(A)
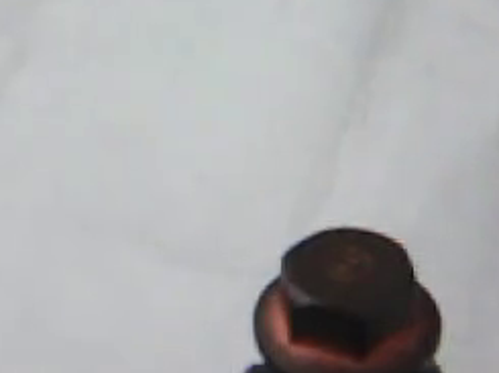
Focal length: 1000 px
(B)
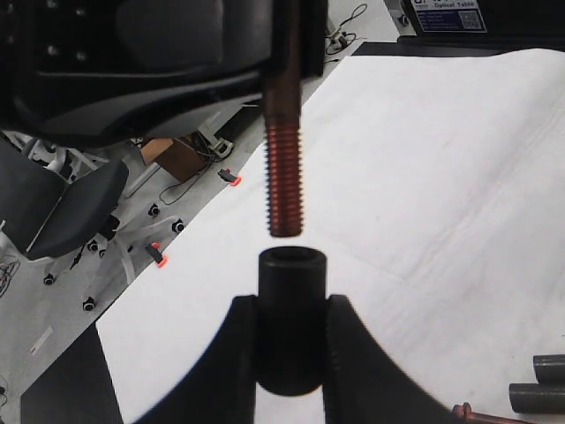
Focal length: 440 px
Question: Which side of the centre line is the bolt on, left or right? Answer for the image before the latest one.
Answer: right

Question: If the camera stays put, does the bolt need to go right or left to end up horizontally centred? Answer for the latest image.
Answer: left

